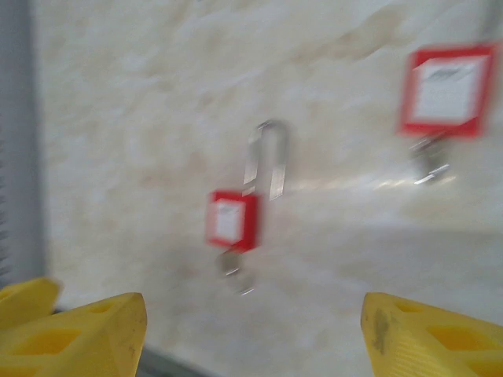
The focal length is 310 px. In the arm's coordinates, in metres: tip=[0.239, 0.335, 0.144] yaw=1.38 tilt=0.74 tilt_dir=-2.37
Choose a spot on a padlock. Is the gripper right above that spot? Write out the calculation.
Padlock: pixel (233, 221)
Where the gripper would land: (375, 236)
Offset right in the image: about -0.103 m
Offset up in the image: about 0.004 m
Image right, in the arm's axes = (cos(yaw), sin(yaw)) = (cos(1.38), sin(1.38)) = (0.190, 0.982)
Image up, in the arm's axes = (-sin(yaw), cos(yaw)) = (-0.982, 0.190)
Move = offset right * image right + offset up * image up = -0.103 * (0.190, 0.982) + 0.004 * (-0.982, 0.190) = (-0.023, -0.100) m
New position = tip + move = (0.239, 0.335) + (-0.023, -0.100) = (0.216, 0.235) m
Distance to move = sqrt((-0.023)^2 + (-0.100)^2) = 0.103 m
Lined up (within 0.02 m)? 0.103 >= 0.02, so no
